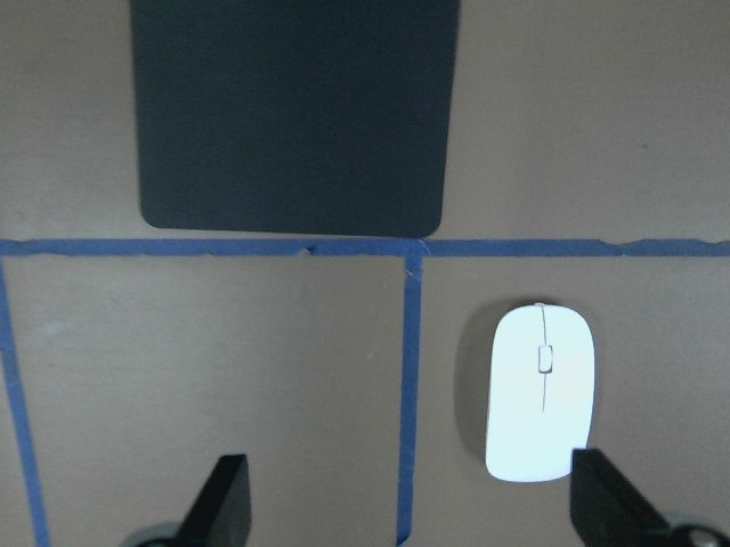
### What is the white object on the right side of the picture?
A computer mouse

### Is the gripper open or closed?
The gripper is open, with its two fingers far apart.

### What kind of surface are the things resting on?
A flat grey-brown surface with blue tape lines

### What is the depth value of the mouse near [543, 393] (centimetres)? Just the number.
29.6

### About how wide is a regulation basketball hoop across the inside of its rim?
A regulation basketball hoop is about 45 centimetres (18 inches) across.

